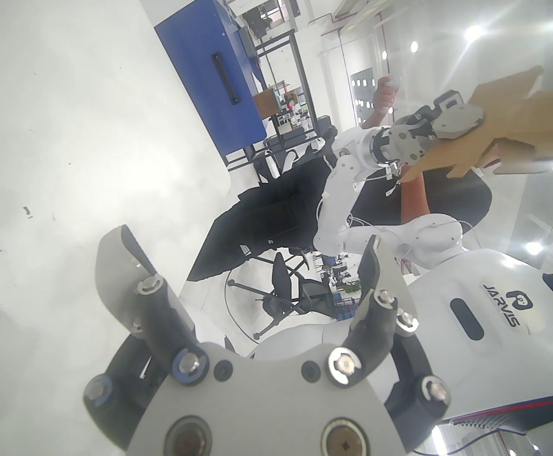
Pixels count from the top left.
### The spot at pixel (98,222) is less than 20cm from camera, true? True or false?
false

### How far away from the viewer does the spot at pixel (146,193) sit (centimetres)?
approximately 33cm

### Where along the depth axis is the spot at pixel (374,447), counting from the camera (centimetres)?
approximately 4cm

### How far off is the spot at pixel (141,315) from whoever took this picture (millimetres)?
approximately 66mm

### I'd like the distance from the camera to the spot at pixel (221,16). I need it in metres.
approximately 0.54m

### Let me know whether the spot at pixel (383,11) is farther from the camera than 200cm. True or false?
true

